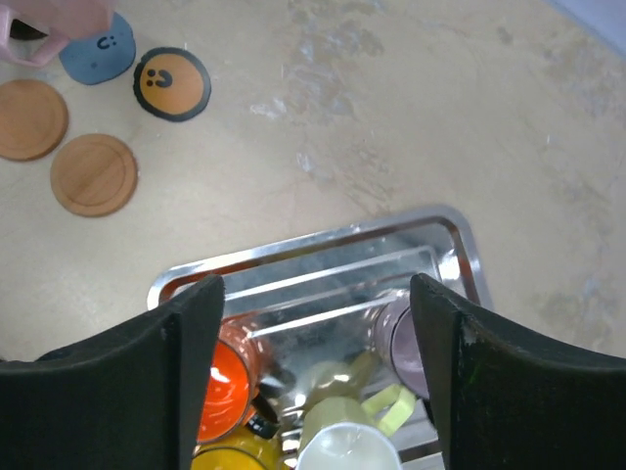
### how far till the fingertips are even with the tray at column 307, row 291
Use inches. Roughly is fine.
5in

### Gripper needs to go left or right to reach the cup at column 344, row 436?
Right

### What's the distance from my viewpoint to the cup at column 344, row 436 in inches? Roughly is fine.
12in

### Quick one: is the tray leftward of the tool tip? (Y/N)
Y

